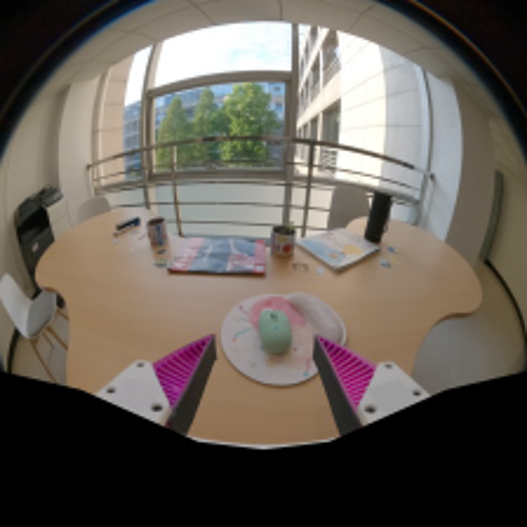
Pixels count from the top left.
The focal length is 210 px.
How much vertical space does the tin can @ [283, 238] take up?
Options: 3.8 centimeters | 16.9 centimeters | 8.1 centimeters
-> 8.1 centimeters
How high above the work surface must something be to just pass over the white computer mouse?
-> 2.4 centimeters
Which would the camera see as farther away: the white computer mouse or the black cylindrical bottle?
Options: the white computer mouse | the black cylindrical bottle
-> the black cylindrical bottle
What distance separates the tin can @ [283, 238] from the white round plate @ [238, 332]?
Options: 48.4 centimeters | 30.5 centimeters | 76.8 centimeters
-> 30.5 centimeters
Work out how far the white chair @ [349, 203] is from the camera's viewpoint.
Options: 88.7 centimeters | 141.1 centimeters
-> 141.1 centimeters
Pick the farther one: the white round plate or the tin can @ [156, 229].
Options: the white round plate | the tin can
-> the tin can
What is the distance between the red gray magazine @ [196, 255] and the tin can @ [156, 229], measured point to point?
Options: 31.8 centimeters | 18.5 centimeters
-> 18.5 centimeters
